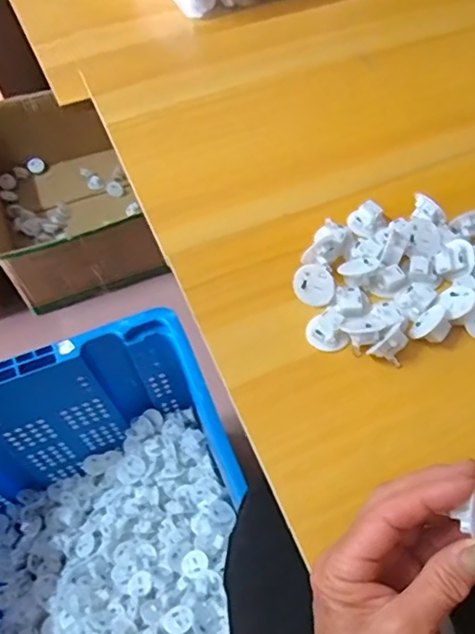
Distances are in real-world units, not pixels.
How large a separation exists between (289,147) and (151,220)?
15.5cm

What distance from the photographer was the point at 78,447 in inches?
34.56

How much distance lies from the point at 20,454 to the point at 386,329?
2.061ft

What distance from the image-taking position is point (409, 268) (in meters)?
0.44

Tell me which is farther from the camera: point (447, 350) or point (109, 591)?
point (109, 591)

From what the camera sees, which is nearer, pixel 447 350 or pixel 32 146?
pixel 447 350

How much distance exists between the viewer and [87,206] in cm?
133.2

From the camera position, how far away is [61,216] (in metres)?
1.31

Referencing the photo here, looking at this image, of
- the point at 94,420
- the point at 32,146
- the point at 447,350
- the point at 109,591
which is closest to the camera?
the point at 447,350

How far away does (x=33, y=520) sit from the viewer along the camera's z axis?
0.90 metres

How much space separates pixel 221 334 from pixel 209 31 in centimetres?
48.7

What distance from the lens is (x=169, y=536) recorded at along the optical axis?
29.72 inches

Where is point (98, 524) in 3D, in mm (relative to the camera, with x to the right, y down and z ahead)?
(-196, 305, 839)

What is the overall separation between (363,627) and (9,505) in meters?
0.79

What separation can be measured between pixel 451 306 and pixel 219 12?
22.92 inches

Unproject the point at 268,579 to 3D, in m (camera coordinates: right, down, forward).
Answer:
(0.025, 0.203, 0.421)

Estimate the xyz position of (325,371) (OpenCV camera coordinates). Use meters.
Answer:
(0.065, 0.041, 0.402)

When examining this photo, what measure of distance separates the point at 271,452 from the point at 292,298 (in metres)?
0.13

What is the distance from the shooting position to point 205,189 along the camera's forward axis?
1.766 ft

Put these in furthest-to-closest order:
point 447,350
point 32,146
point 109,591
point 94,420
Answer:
1. point 32,146
2. point 94,420
3. point 109,591
4. point 447,350

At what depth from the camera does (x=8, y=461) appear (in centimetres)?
84.0

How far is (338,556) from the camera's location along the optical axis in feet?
0.89
